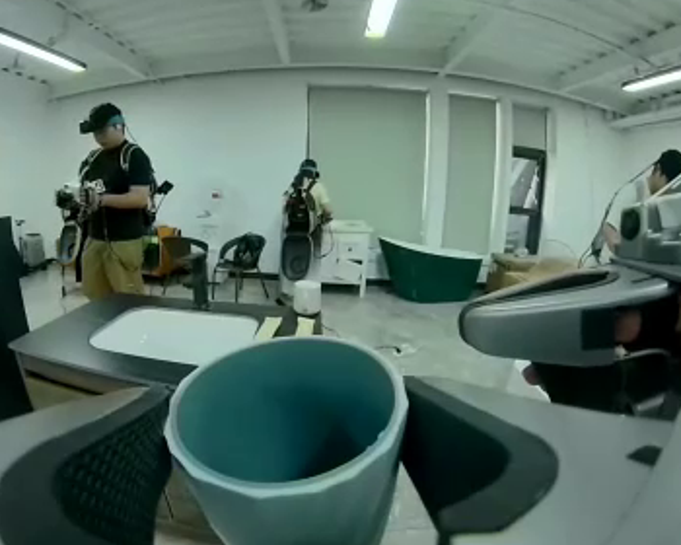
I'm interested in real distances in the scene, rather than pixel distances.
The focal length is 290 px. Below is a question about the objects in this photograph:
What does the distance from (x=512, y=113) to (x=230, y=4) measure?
3815 millimetres

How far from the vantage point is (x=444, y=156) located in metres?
3.560

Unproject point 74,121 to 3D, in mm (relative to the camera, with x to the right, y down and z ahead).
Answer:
(-3750, -2170, 2801)

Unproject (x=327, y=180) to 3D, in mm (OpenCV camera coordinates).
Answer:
(-137, -1167, 3600)

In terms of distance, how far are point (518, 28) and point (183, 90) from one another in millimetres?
3884

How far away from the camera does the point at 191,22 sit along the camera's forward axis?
6.616 ft

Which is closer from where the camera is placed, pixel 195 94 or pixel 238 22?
pixel 238 22

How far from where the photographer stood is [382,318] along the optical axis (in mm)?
2869

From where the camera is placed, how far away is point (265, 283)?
11.811ft

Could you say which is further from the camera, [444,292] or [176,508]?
[444,292]

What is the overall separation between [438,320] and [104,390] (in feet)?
9.338

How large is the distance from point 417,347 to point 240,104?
3.345 m

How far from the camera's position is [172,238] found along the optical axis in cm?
277.7

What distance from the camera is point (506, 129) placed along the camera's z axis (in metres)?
3.540

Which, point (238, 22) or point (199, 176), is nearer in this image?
point (238, 22)

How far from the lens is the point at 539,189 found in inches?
157.94

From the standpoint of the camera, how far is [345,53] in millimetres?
2914

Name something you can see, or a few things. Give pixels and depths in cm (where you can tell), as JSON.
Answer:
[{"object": "teal cup", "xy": [290, 462]}, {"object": "dark sink counter", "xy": [59, 329], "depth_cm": 58.4}]
